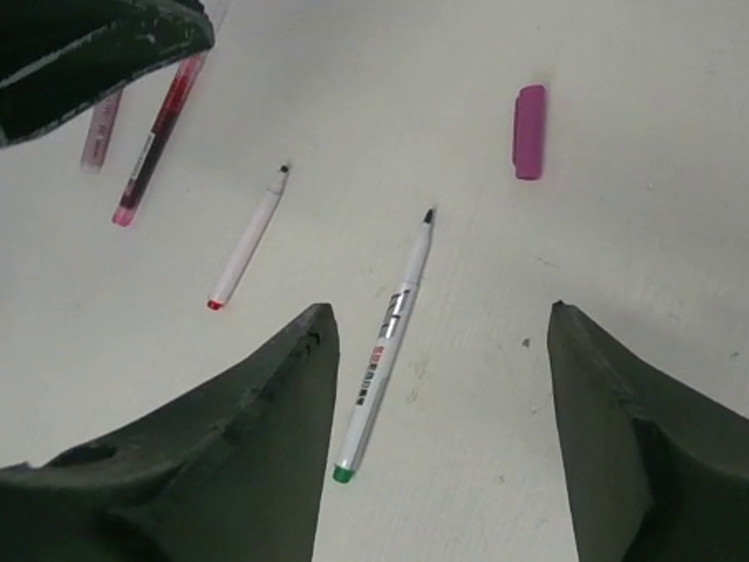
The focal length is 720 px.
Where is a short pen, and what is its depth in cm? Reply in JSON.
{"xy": [247, 241], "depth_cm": 38.3}
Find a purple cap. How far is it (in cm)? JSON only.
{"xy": [527, 130], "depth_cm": 32.1}
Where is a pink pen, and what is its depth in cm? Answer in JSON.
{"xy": [101, 130], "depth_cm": 43.8}
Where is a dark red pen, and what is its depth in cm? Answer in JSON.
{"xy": [161, 141], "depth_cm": 41.9}
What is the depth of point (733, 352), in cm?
28.3
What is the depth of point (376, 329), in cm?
34.9
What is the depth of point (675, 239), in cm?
29.7
